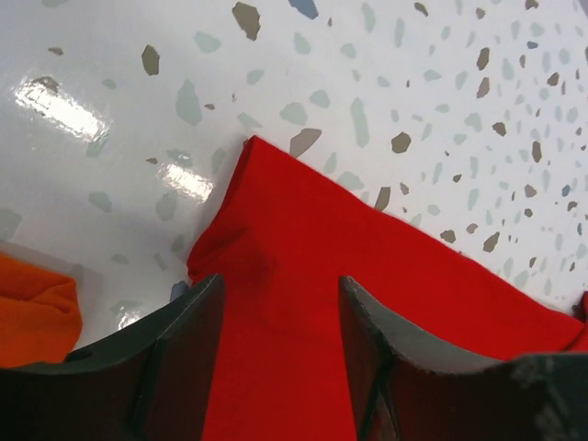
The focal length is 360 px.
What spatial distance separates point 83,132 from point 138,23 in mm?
59

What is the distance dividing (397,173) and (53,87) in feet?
0.682

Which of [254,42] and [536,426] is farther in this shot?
[254,42]

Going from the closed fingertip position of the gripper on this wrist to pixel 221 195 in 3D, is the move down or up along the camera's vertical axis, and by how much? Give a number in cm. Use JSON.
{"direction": "up", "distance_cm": 4.0}

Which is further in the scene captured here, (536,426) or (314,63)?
(314,63)

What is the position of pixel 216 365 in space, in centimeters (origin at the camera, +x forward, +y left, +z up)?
(20.5, 4.8, -8.1)

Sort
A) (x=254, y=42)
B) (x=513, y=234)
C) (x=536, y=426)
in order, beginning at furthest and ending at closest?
(x=513, y=234) → (x=254, y=42) → (x=536, y=426)

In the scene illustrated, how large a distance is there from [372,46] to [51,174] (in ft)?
0.662

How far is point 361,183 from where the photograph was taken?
0.245 meters

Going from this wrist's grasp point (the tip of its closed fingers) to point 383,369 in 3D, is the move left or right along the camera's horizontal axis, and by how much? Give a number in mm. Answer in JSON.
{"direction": "right", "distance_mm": 25}

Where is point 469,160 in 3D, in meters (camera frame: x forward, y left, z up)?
(0.295, -0.141, 0.052)

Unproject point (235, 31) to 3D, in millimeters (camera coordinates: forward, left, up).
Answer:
(193, 35, 104)

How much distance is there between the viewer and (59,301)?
0.143 meters

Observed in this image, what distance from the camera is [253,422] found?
221 millimetres

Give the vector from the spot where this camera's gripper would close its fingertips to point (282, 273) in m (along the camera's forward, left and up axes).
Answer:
(0.069, 0.002, -0.006)

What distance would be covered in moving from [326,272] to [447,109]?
0.160 meters

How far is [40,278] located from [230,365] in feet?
0.356

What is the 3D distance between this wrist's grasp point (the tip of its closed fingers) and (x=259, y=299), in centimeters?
6.9

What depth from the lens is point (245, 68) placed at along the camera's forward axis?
0.198 metres

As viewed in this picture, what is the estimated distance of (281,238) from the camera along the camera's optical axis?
0.215 meters

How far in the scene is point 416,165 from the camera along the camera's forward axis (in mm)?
267

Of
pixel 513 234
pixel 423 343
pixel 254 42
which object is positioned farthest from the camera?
pixel 513 234

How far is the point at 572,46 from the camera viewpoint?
1.140 feet

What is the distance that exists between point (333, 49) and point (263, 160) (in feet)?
0.287

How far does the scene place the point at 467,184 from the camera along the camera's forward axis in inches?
11.67

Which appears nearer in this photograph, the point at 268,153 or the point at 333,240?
the point at 268,153

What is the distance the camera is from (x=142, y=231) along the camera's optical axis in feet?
0.600
